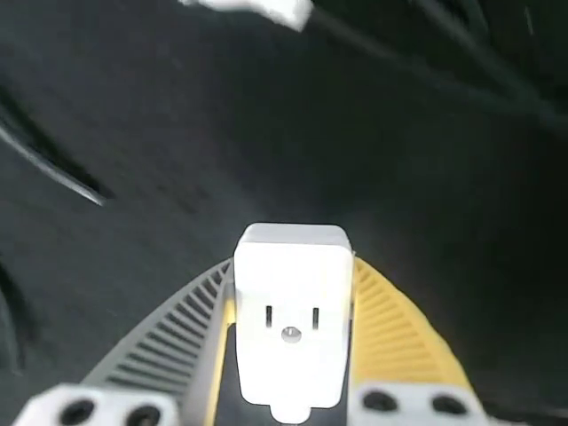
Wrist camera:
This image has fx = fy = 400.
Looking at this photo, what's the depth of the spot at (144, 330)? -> 9.5 cm
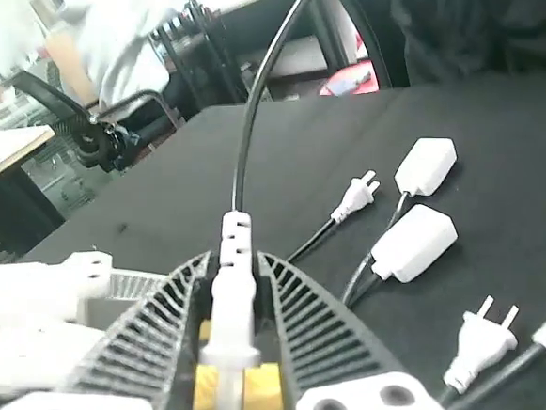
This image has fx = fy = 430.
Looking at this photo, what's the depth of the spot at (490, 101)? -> 39.3 cm
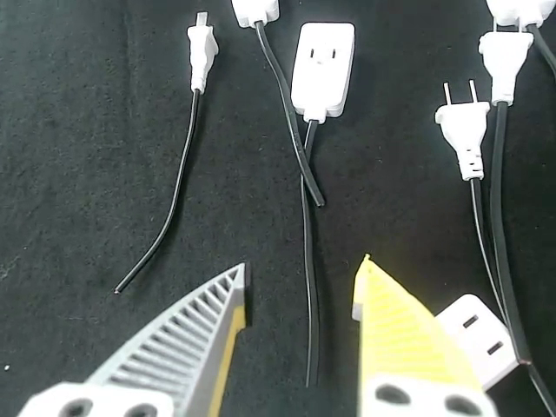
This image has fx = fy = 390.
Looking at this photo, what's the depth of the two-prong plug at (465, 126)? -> 19.8 cm
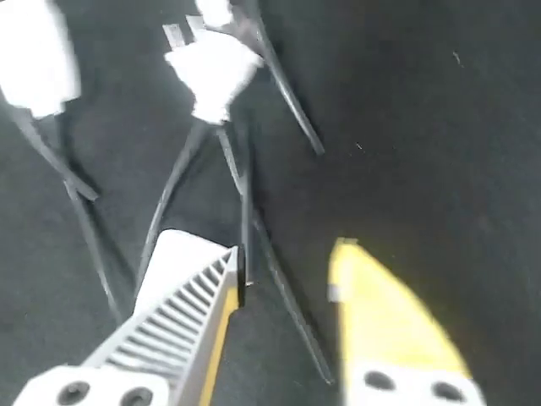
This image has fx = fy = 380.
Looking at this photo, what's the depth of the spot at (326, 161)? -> 19.4 cm
